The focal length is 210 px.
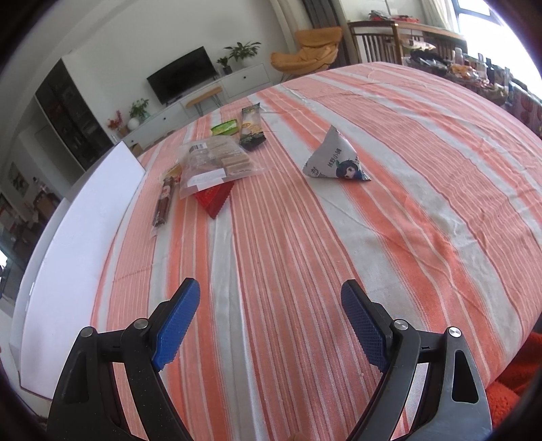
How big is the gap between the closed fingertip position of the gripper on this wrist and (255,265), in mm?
42

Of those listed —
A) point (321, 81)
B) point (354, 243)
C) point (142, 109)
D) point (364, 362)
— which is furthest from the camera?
point (142, 109)

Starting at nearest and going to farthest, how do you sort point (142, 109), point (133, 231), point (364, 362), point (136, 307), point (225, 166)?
point (364, 362) < point (136, 307) < point (225, 166) < point (133, 231) < point (142, 109)

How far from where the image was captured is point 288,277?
15.2 centimetres

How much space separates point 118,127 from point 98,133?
34.5 cm

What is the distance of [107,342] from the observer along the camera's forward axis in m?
0.055

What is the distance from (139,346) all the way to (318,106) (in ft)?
1.314

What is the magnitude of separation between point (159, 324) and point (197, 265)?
12.2 cm

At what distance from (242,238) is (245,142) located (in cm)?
17.2

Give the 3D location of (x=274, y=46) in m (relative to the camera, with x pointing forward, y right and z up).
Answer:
(2.064, 0.090, 2.380)

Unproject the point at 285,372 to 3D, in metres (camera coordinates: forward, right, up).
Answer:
(0.108, 0.011, -0.094)

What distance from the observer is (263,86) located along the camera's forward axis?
2.373 meters

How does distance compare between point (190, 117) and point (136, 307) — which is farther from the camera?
point (190, 117)

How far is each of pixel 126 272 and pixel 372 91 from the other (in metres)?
0.530

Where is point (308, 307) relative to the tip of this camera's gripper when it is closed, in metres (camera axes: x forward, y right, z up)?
(0.003, 0.026, -0.020)

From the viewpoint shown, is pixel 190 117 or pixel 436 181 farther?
pixel 190 117

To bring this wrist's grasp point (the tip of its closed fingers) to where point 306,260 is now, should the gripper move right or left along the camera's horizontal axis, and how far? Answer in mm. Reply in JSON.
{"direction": "right", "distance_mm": 28}

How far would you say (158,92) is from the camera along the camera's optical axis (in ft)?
7.120

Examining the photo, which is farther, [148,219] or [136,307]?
[148,219]

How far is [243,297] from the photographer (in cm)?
15.3

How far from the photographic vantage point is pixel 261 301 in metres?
0.147

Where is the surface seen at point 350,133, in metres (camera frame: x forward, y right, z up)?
(0.244, 0.110, 0.120)

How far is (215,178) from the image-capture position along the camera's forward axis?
223mm

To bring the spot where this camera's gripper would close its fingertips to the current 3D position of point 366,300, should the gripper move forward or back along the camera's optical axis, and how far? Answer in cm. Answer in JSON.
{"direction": "back", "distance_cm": 4.3}

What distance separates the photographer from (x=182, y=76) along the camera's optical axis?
2.118 m

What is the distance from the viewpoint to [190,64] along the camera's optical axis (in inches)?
79.69

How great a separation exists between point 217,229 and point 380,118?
27.6 centimetres
